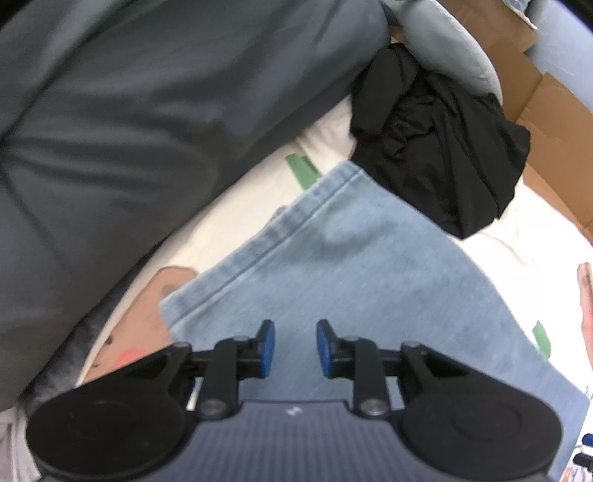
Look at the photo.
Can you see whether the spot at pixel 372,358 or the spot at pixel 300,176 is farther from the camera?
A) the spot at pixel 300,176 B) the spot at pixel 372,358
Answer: A
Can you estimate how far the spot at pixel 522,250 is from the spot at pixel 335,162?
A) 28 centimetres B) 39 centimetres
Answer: A
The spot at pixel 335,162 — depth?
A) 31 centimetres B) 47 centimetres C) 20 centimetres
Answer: A
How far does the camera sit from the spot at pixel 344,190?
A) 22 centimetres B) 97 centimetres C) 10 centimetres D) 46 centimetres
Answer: A
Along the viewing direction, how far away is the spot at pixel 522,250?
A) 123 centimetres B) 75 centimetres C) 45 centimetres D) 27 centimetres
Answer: D
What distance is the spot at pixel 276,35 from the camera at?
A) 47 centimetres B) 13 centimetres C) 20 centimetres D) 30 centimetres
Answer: C
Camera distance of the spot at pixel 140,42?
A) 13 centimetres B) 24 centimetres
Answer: A
